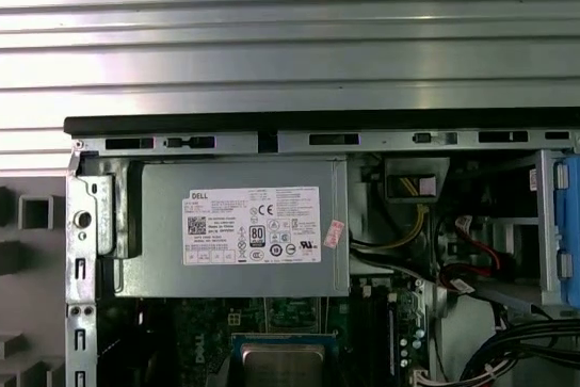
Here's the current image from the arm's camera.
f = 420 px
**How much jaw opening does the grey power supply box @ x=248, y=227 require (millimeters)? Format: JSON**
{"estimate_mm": 77}

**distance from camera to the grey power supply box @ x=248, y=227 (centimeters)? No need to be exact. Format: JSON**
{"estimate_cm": 24}

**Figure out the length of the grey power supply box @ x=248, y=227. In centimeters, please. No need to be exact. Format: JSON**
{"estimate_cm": 12}

